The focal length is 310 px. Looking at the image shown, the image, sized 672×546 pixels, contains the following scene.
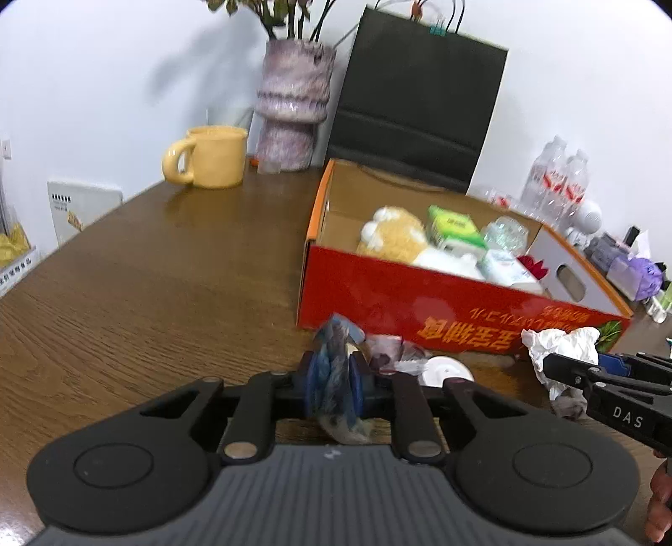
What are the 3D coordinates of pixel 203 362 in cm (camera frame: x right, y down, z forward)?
(-8.3, 5.1, 18.5)

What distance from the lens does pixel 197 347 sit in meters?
0.193

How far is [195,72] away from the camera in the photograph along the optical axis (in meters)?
0.542

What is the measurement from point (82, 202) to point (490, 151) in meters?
1.159

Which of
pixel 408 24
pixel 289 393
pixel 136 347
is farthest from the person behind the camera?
pixel 408 24

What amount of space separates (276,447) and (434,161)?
526mm

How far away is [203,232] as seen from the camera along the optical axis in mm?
316

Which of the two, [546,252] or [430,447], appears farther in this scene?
[546,252]

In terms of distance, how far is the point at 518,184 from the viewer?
1.940ft

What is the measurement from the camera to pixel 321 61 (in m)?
0.432

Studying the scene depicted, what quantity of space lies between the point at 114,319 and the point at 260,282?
0.127 meters

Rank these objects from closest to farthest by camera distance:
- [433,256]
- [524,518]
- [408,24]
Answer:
[524,518], [433,256], [408,24]

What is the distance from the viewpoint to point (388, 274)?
193 mm

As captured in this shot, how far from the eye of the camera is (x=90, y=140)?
642 millimetres

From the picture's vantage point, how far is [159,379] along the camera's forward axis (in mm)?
165

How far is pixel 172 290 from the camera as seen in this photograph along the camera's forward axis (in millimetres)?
233

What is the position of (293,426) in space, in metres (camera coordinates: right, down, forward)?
(-0.023, 0.081, 0.162)

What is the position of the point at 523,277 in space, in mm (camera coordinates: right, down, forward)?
(193, -5, 279)

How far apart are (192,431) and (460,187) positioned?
0.551 m

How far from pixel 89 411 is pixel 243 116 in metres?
0.500

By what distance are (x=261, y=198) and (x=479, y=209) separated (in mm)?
302

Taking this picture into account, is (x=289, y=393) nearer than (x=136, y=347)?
Yes

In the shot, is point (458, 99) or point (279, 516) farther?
point (458, 99)
